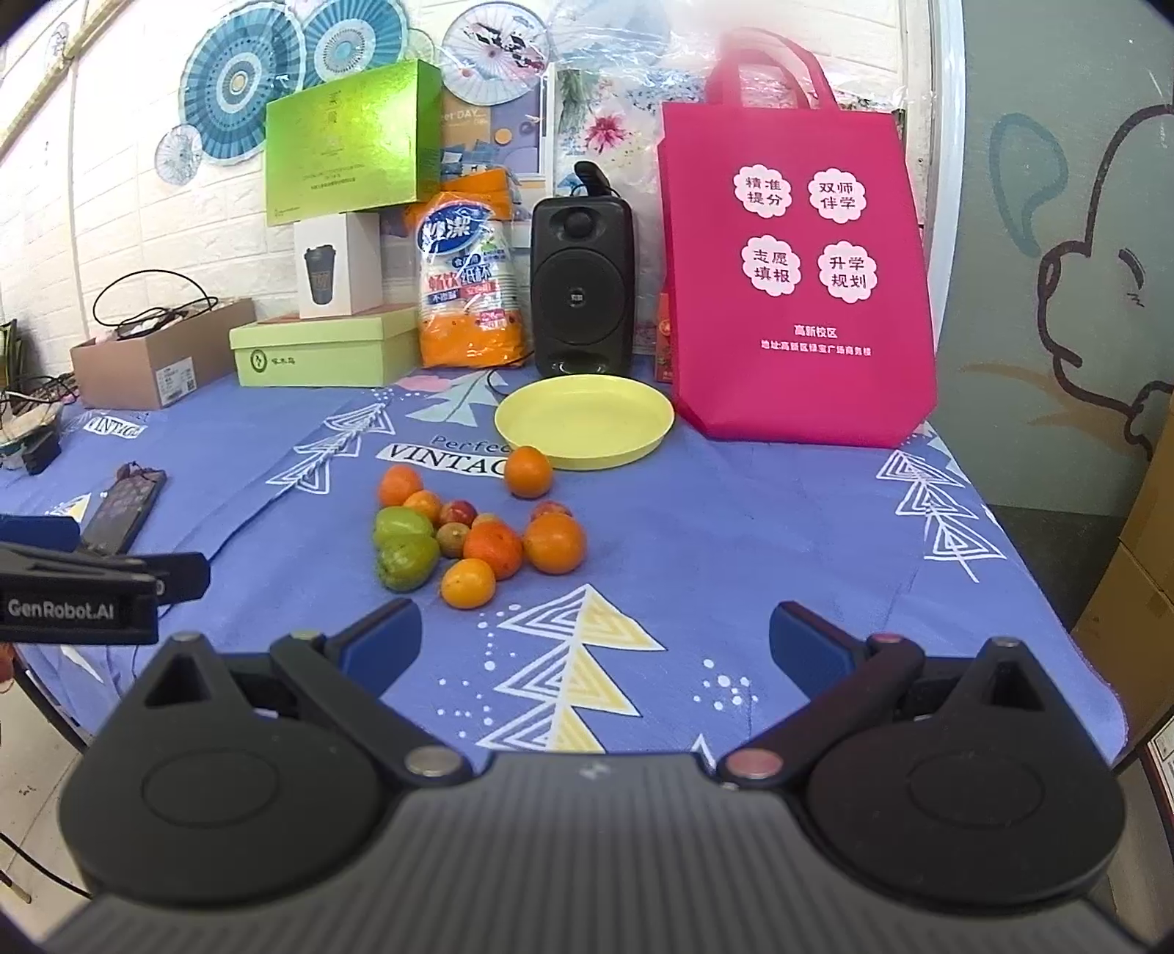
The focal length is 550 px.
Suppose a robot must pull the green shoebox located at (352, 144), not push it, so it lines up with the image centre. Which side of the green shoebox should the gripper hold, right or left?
right
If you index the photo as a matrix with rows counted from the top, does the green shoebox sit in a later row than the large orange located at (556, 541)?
no
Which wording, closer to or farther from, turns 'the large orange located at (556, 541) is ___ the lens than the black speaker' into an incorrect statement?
farther from
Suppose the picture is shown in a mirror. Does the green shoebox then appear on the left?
no
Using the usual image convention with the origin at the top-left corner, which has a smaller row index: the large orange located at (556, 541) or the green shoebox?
the green shoebox
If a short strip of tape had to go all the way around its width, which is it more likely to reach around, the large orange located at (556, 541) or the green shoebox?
the large orange
